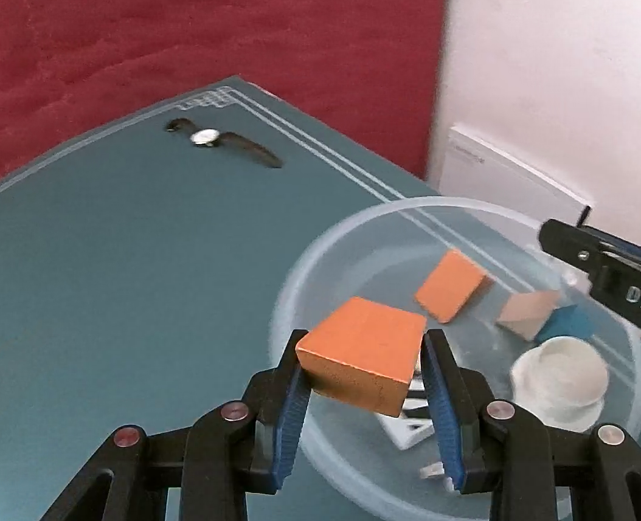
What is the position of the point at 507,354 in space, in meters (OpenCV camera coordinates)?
(0.114, 0.060, 0.208)

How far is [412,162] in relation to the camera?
940 mm

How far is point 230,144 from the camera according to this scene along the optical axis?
38.5 centimetres

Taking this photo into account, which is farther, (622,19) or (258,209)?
(622,19)

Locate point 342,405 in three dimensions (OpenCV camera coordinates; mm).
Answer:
(10, 78, 193)

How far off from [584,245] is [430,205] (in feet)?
0.425

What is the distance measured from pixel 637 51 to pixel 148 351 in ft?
2.642

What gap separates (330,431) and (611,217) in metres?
0.766

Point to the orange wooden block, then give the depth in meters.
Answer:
(362, 362), 0.097 meters

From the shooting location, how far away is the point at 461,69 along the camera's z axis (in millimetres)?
769

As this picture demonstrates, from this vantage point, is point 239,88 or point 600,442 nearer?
point 600,442

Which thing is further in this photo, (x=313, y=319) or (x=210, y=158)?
(x=210, y=158)

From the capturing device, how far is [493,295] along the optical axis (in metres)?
0.243

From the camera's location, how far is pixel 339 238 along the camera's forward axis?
23.6 cm

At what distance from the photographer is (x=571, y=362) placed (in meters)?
0.180

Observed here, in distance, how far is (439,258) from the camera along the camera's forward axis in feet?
0.872

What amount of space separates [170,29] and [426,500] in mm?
589

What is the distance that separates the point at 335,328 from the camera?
111 mm
